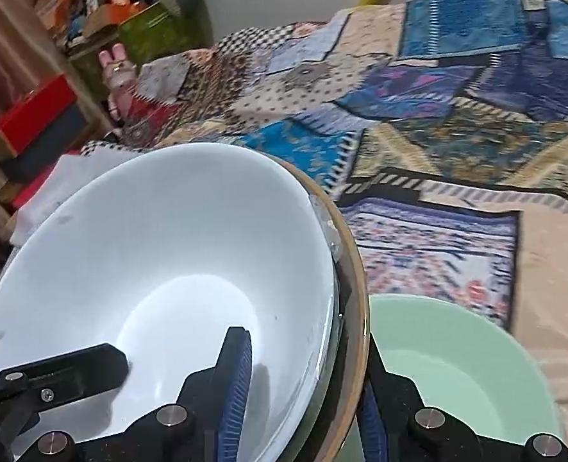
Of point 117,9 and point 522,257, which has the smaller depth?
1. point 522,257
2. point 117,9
1
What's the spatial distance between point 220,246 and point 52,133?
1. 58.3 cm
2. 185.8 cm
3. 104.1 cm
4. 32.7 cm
3
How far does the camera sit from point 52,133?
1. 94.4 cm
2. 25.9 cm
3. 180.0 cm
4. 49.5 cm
1
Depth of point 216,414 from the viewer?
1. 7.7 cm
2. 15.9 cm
1
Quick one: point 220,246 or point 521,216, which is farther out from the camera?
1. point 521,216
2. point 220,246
1
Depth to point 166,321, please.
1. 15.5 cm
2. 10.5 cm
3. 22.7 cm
1
